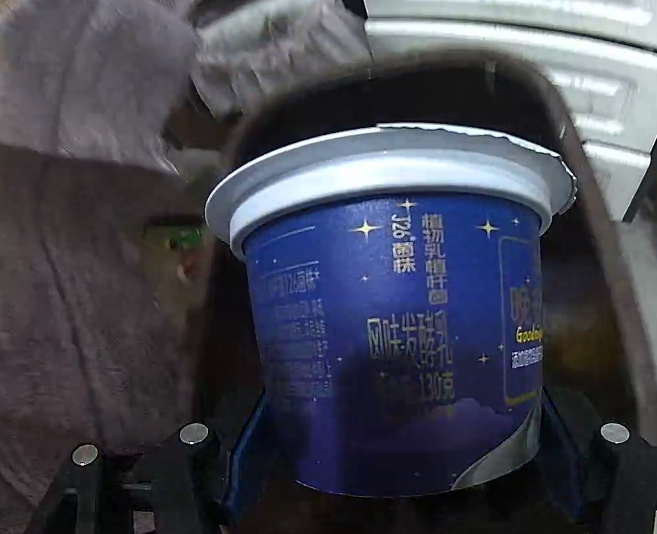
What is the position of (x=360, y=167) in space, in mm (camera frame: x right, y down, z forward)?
(5, -17, 68)

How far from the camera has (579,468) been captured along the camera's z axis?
6.1 cm

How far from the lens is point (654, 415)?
10.4 centimetres

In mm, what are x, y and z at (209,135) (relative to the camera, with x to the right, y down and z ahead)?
(-287, -297, 874)

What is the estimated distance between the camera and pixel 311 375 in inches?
3.03

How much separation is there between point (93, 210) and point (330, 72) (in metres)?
0.178

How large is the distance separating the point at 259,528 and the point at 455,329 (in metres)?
0.151

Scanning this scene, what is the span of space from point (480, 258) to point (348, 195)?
0.087 feet

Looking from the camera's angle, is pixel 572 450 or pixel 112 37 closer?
pixel 572 450

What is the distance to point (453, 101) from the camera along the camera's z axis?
0.252m

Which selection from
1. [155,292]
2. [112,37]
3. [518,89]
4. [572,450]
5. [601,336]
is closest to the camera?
[572,450]

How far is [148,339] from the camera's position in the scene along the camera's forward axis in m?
0.214

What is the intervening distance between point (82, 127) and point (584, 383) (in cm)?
28.5

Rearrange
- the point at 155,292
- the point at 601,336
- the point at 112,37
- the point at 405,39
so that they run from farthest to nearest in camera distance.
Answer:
the point at 405,39, the point at 155,292, the point at 112,37, the point at 601,336

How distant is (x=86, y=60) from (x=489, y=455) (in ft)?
0.803

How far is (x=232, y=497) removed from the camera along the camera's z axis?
6.8 centimetres

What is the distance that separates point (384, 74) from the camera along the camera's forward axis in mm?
246

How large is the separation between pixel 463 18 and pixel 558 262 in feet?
1.254

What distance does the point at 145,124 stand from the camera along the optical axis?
0.719 ft

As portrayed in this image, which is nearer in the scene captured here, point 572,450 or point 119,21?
point 572,450

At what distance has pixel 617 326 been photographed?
0.414 ft

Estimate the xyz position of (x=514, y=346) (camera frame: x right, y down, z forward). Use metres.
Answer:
(0.036, 0.016, 0.071)

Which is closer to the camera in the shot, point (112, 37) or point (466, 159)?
point (466, 159)
